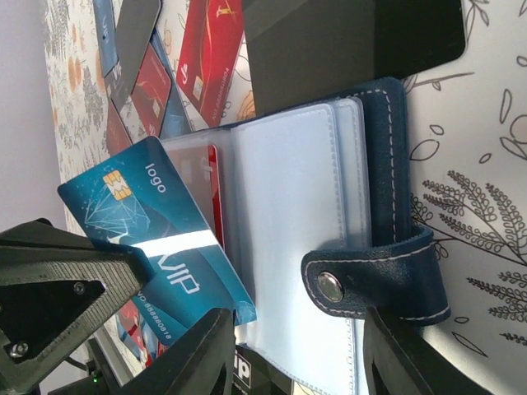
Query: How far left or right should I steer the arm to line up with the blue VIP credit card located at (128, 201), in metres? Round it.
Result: 0.07 metres left
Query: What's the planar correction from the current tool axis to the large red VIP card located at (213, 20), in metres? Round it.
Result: 0.04 metres left / 0.08 metres up
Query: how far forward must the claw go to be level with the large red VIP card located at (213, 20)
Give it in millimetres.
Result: 109 millimetres
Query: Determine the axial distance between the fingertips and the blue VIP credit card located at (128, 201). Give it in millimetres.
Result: 52 millimetres
